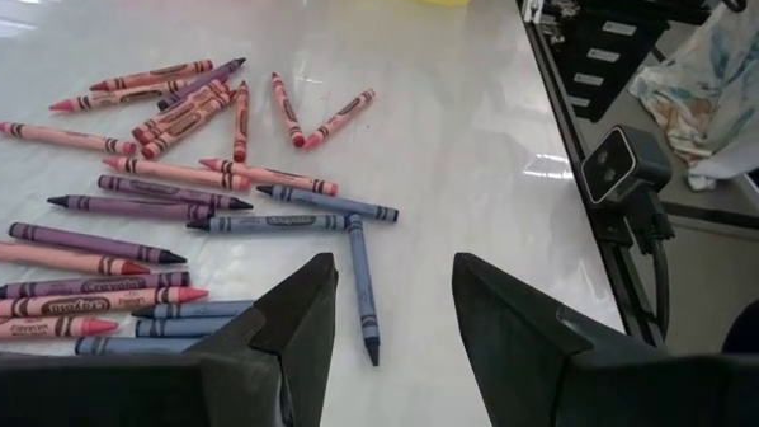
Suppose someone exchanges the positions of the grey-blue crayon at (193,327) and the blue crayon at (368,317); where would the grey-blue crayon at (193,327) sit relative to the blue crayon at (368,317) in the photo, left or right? right
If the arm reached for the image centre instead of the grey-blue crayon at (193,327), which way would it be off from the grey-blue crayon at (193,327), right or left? right
